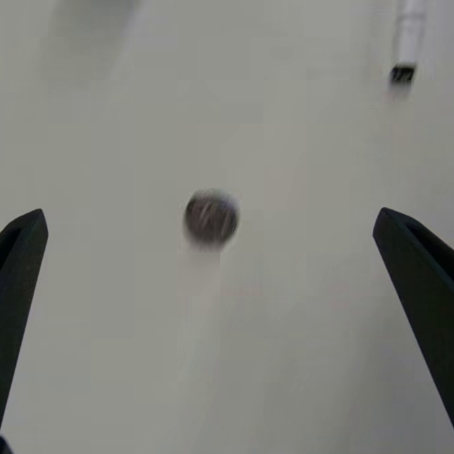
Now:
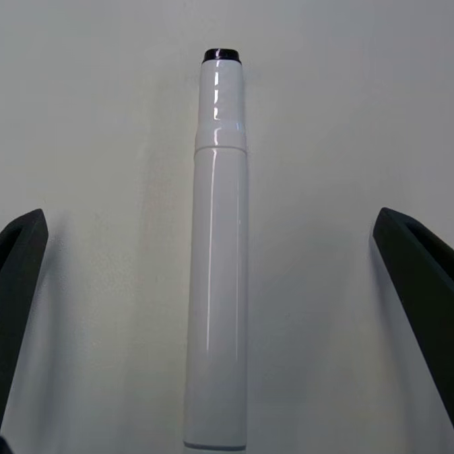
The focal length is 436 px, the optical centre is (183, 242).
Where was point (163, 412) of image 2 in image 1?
[395, 14]
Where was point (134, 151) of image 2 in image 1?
out of view
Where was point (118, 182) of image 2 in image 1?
out of view
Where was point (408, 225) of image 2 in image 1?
on the gripper
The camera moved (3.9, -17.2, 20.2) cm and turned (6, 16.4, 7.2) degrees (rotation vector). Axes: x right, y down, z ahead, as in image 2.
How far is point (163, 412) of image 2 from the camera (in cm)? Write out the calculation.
Match in image 1: (395, 14)
Lens distortion: small
With the camera's turn undone = (395, 14) rotated by (-6, -16.4, -7.2) degrees = (227, 70)
Disparity in y = 70 − 412 = -342 px
Pixels from centre = 70 − 242 = -172 px
Depth = (focal length × move down − pixels from centre × move ahead) / disparity = (436 × (-17.2) − (-172) × 20.2) / (-342) = (-7499.2 − (-3474.4)) / (-342) = -4024.8 / (-342) = 11.8 cm
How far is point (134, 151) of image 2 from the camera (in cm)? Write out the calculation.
Match in image 1: out of view, so can't triangulate
Depth ≈ 13.7 cm
